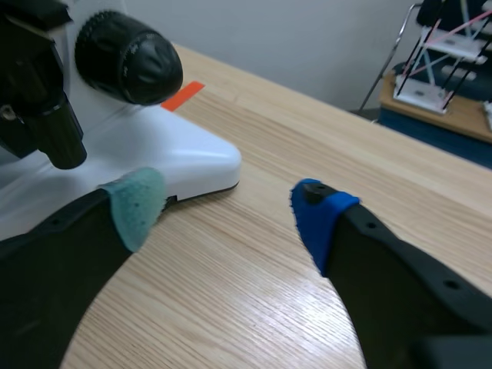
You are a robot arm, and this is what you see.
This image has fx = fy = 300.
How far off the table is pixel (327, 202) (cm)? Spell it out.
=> sixteen centimetres
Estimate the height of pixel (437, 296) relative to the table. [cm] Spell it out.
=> eighteen centimetres
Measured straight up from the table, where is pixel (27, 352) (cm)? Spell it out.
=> fifteen centimetres
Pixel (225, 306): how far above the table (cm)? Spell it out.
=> zero centimetres
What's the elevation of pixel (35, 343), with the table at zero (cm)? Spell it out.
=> fifteen centimetres
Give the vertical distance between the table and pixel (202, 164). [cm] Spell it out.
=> five centimetres
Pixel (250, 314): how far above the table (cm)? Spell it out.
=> zero centimetres
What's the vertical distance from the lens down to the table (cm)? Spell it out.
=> twenty-four centimetres
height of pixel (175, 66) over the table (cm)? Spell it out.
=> thirteen centimetres
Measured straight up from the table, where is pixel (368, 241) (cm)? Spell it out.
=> sixteen centimetres
